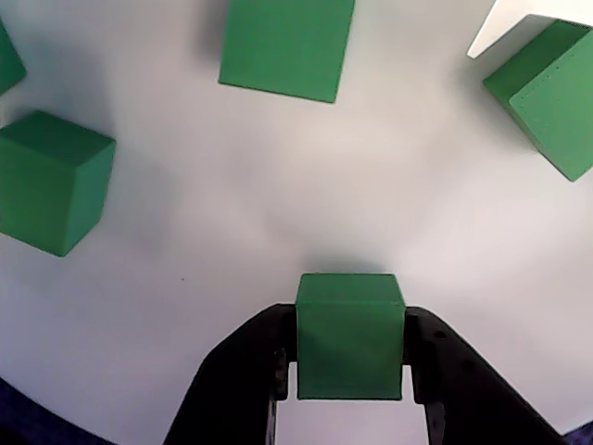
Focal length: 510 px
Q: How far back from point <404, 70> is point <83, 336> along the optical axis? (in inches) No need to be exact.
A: Around 1 in.
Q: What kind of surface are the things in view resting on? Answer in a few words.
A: A plain white surface with a curved edge
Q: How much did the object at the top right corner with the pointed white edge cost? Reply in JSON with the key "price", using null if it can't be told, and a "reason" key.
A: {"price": null, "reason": "The photo doesn't show what it cost."}
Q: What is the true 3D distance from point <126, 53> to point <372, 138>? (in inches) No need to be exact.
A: Around 2 in.
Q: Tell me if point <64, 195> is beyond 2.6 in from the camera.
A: Yes.
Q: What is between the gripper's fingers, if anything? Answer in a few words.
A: A green cube
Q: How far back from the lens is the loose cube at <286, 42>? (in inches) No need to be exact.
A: Around 3 in.
